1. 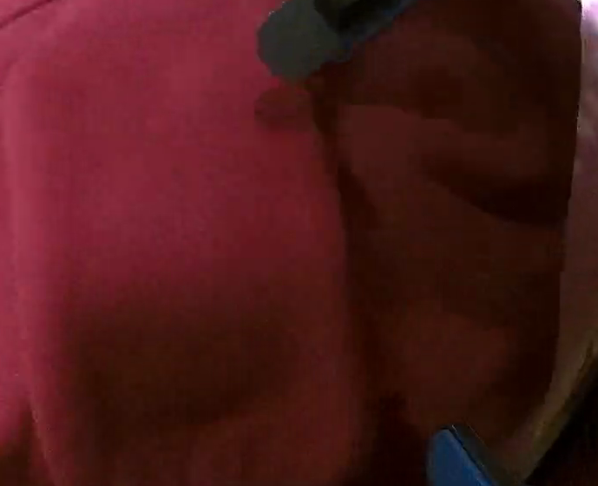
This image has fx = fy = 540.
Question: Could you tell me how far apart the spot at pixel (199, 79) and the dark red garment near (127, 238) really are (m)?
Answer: 0.064 m

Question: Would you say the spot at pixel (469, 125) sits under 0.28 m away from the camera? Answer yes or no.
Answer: yes

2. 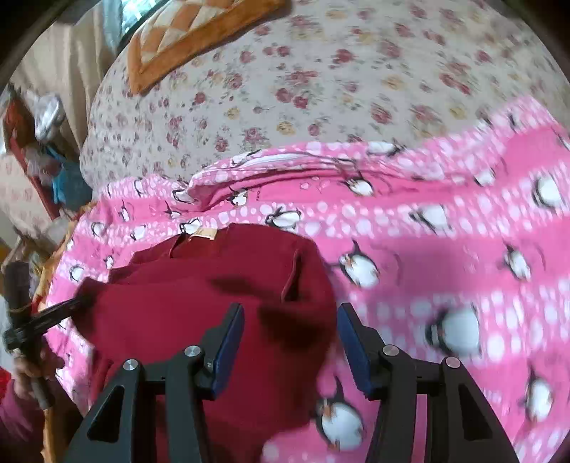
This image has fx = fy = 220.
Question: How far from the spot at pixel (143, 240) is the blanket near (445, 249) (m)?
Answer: 0.542 m

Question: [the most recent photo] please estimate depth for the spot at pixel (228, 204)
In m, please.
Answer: 0.353 m

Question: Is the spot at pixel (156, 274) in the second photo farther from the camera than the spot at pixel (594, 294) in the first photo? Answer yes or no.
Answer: yes

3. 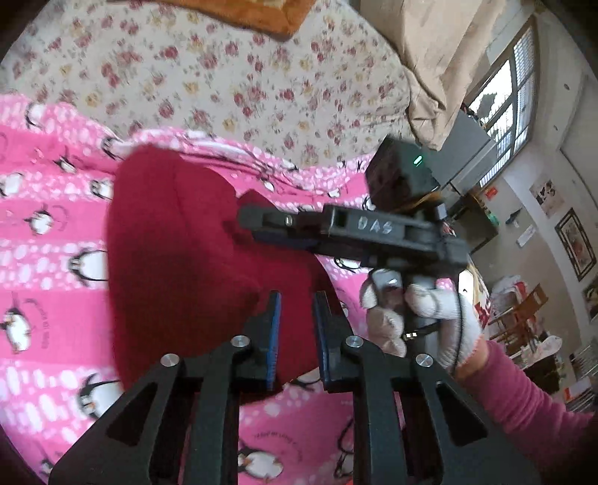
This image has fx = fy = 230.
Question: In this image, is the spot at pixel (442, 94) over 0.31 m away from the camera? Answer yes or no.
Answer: yes

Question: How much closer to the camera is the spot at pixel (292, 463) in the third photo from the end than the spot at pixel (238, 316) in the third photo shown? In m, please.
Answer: 0.075 m

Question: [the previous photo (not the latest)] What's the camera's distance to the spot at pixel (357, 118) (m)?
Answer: 0.253 m

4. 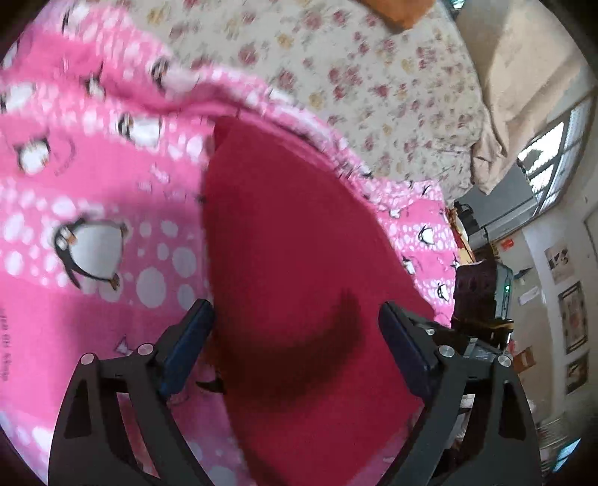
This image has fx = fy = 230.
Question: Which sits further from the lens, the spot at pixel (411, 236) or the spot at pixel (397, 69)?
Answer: the spot at pixel (411, 236)

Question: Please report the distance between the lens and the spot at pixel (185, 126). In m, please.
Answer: 0.203 m

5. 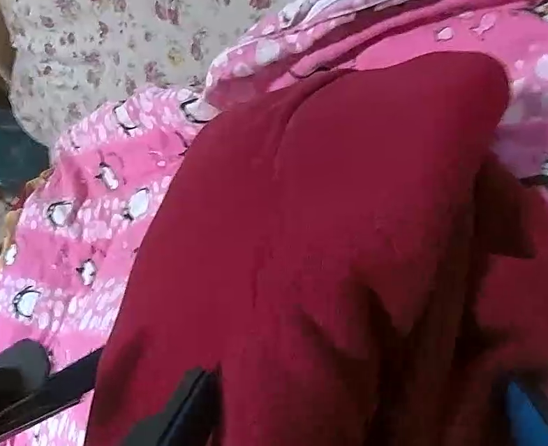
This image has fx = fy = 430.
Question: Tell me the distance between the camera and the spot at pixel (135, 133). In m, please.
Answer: 0.506 m

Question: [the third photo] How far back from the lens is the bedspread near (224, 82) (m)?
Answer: 0.324 m

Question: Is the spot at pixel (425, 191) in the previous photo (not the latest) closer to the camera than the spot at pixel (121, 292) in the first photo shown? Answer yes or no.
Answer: no

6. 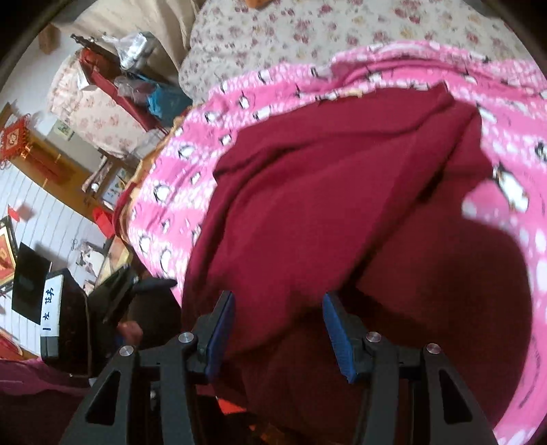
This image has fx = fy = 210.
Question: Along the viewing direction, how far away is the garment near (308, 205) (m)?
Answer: 0.165 m

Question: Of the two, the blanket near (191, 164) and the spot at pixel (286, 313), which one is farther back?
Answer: the blanket near (191, 164)

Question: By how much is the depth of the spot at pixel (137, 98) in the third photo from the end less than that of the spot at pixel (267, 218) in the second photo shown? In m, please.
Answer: 0.141 m

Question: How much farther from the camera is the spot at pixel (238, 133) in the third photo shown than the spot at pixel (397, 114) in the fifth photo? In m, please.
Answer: 0.260 m

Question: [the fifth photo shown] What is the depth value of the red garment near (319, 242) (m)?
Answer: 0.103 m

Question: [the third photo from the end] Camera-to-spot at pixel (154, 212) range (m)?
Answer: 0.140 m

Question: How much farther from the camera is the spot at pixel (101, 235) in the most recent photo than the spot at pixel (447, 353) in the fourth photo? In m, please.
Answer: 1.431 m

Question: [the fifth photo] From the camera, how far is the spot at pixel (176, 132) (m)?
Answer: 0.455 m

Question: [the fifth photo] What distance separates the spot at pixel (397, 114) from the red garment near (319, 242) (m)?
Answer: 0.050 m

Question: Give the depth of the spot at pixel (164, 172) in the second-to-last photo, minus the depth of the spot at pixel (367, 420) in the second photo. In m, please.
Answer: 0.396 m

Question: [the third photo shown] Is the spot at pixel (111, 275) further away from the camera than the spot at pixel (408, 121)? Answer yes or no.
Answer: no

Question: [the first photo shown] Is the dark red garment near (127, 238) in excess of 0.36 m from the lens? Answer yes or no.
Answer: no

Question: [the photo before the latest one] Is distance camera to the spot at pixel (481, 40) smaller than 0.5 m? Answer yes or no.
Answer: yes

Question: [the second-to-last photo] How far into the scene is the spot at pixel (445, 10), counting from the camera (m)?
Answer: 0.223 m

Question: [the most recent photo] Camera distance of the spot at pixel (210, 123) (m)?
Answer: 0.539 m

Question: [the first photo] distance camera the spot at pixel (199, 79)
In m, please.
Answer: 0.180 m

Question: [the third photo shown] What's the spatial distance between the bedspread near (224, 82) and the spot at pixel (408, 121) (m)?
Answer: 0.672 m

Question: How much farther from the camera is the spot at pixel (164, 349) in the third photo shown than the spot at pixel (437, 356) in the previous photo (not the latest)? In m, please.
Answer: 0.054 m

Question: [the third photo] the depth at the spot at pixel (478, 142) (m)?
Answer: 0.815 m

